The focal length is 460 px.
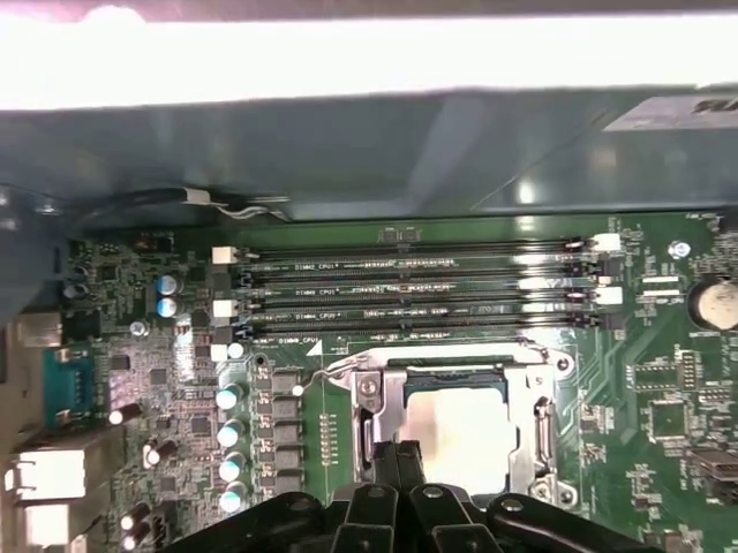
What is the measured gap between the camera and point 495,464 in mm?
186

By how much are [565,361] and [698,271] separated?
0.070m

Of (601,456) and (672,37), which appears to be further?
(601,456)

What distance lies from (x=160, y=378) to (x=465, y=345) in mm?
129

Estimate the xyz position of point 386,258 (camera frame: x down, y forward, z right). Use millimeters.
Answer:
(-10, 192, 8)

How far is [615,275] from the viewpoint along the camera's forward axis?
177 mm

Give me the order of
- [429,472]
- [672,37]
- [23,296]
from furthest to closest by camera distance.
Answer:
[429,472], [23,296], [672,37]

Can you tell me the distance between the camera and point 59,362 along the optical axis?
0.607 ft

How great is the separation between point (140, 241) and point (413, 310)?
119mm

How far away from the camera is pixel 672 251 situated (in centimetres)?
19.4

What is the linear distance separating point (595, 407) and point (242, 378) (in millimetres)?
151

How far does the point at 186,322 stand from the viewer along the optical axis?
0.193 m

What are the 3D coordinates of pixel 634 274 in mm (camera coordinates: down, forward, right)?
(-3, 195, 115)

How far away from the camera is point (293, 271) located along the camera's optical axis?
192 millimetres

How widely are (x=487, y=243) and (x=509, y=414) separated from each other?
71 millimetres

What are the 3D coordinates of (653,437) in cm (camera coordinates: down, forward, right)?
(6.6, 19.4, 12.3)

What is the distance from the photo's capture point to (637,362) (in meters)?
0.194

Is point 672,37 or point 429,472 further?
point 429,472

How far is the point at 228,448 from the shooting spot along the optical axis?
0.192 meters

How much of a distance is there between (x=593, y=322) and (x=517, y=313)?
0.029 metres

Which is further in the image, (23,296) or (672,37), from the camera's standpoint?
(23,296)

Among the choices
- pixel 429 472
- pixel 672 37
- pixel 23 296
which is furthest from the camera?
pixel 429 472

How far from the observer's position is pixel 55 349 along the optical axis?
0.185 meters
